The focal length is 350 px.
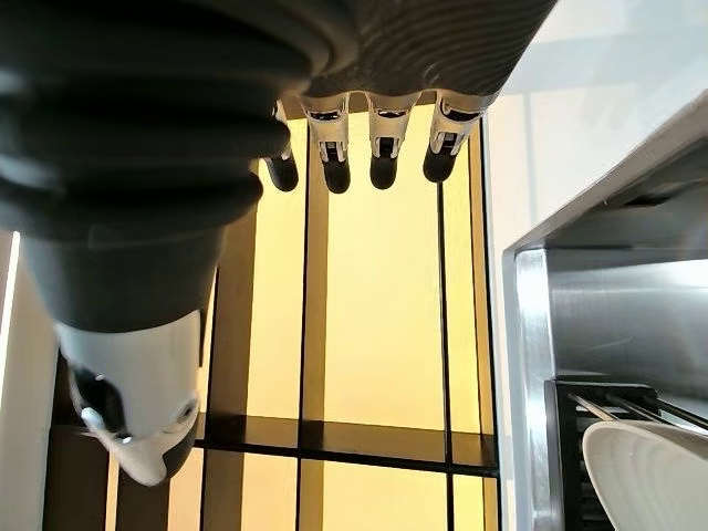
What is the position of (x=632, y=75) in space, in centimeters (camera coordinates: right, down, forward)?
(14.5, -10.2, 17.2)

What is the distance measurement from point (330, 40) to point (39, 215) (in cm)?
4.7

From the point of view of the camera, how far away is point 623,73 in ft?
0.588

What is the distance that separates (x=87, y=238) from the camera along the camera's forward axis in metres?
0.050

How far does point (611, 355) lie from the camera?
34.3cm

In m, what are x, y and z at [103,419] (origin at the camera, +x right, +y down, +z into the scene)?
(-0.046, 0.027, 0.071)

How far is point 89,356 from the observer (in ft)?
0.207

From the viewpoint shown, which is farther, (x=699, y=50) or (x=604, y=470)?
(x=604, y=470)

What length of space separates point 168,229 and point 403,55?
5.3cm

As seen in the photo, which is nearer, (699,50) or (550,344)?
(699,50)

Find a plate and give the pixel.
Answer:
(654, 477)

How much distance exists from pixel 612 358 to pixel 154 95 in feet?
1.400

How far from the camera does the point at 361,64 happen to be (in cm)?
7.0

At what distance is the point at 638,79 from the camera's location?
6.58 inches

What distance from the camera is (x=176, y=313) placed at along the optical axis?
64 mm

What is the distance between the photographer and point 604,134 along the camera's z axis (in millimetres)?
197

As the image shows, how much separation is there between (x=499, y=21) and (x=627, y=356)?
39.1 cm

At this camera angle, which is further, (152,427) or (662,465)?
(662,465)
